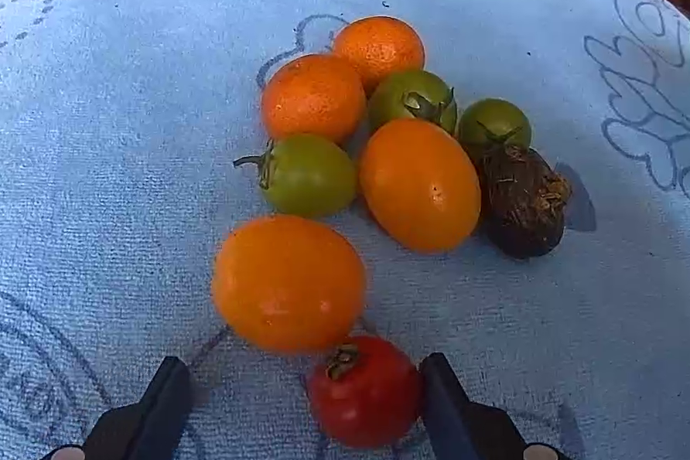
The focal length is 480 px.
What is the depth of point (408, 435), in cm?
12.4
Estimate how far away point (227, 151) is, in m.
0.177
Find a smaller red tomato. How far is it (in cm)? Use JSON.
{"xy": [365, 391], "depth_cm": 10.7}
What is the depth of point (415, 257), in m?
0.157
